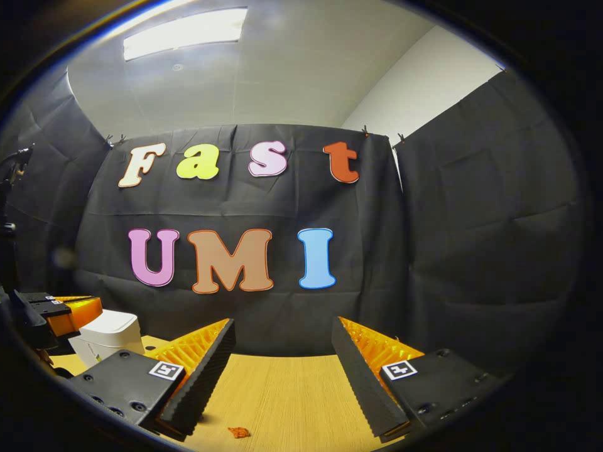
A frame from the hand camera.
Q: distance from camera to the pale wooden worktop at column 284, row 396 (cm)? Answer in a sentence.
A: Measured from the camera, the pale wooden worktop at column 284, row 396 is 40.3 centimetres away.
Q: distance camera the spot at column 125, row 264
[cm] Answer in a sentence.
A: The camera sees the spot at column 125, row 264 at a depth of 69.8 centimetres.
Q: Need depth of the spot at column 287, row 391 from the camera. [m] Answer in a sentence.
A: Along the camera's viewing axis, the spot at column 287, row 391 is 0.435 metres out.
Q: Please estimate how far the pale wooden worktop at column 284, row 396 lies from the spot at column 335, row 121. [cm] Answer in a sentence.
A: The distance separating the pale wooden worktop at column 284, row 396 and the spot at column 335, row 121 is roughly 293.3 centimetres.
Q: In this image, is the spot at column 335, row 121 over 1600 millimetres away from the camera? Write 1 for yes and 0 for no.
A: 1
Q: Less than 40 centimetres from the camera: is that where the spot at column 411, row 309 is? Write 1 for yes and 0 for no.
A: 0
